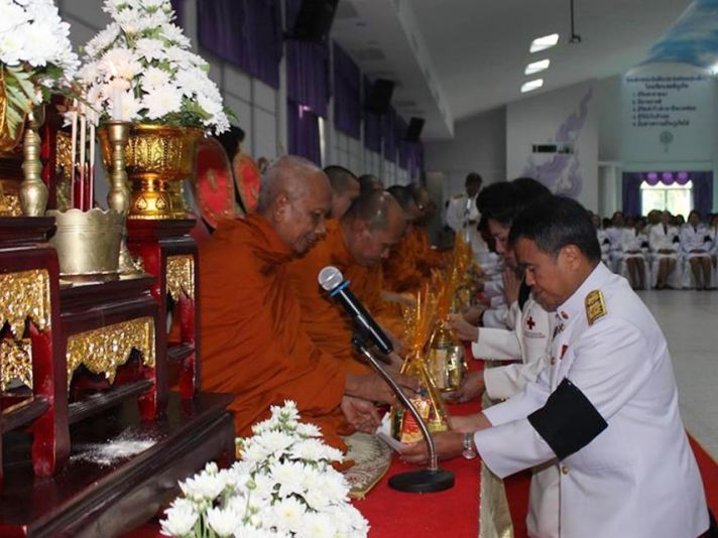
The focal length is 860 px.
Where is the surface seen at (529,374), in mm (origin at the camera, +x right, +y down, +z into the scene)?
(528, 325, 2637)

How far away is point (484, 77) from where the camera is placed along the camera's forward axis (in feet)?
49.0

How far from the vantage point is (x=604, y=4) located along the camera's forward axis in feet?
38.5

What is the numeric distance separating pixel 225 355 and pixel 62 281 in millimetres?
829

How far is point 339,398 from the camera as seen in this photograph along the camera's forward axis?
6.77 ft

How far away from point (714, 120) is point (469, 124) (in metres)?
6.10

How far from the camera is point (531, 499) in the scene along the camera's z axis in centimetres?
245

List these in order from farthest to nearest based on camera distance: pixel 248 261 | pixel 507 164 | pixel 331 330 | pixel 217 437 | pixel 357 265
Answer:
pixel 507 164
pixel 357 265
pixel 331 330
pixel 248 261
pixel 217 437

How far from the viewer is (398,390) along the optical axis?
5.91ft

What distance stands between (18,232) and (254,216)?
1365 millimetres

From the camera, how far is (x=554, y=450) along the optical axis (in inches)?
72.9

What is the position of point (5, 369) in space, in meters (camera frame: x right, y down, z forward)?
(-0.44, 0.13, 1.08)

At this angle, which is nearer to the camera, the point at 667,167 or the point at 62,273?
the point at 62,273

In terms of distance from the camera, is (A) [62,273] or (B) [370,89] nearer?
(A) [62,273]

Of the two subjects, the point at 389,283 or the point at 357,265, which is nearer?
the point at 357,265

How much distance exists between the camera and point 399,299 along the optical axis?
4.54 meters

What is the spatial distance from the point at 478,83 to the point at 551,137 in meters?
5.00

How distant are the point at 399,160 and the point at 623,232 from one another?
4338mm

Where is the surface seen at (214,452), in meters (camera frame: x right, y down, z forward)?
(-0.25, 0.31, 1.46)

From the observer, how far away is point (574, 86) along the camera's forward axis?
19.9 m

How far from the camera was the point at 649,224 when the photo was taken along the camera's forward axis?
15373 millimetres

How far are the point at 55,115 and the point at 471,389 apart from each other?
1.59 m

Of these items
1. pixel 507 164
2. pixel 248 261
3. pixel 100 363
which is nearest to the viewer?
pixel 100 363
